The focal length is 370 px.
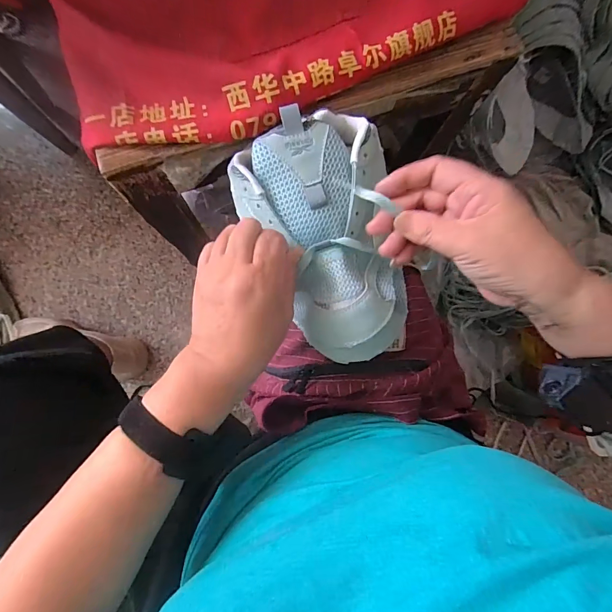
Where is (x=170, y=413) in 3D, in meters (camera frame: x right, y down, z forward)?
(-0.095, 0.076, 0.262)

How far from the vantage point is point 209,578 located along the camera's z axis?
209 millimetres

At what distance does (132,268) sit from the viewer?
0.784 meters

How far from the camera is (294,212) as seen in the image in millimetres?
315

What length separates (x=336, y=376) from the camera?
35.9 centimetres

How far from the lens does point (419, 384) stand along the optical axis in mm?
345

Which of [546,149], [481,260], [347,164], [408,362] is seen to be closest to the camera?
[481,260]

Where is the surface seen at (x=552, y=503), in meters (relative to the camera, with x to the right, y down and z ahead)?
(0.127, 0.101, 0.192)

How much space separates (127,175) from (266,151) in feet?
0.458

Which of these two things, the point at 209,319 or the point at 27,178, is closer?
the point at 209,319

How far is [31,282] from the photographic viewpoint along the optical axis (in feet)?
2.507

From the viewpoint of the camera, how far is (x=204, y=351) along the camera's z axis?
28.3 cm

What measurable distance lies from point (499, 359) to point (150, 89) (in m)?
0.722

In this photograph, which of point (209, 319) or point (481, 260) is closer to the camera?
point (481, 260)

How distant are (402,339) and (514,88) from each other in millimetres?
593

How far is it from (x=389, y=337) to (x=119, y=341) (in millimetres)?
583

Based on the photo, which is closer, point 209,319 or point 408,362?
point 209,319

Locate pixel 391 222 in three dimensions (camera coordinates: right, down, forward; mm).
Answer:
(68, -66, 295)

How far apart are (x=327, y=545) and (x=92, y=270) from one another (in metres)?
0.768

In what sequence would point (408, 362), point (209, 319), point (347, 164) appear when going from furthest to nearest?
1. point (408, 362)
2. point (347, 164)
3. point (209, 319)

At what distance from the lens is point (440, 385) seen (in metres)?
0.369

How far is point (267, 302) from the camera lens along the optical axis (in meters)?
0.276

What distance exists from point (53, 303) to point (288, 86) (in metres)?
0.700
